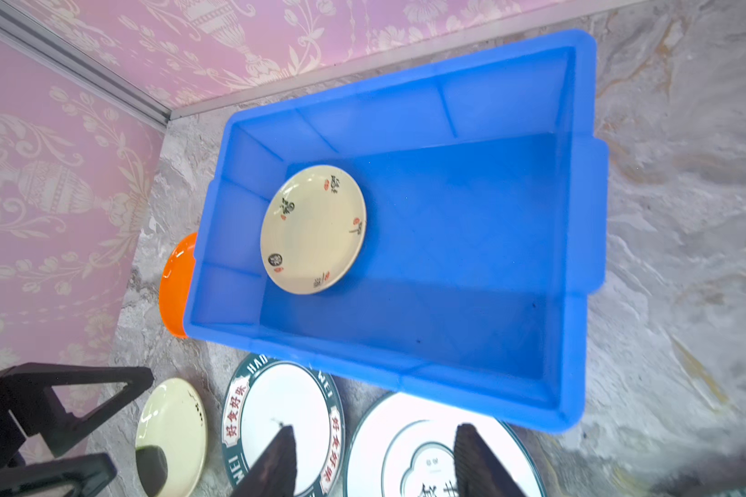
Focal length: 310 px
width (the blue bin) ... 24 centimeters
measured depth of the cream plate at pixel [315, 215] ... 39 centimeters
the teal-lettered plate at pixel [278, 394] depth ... 37 centimeters
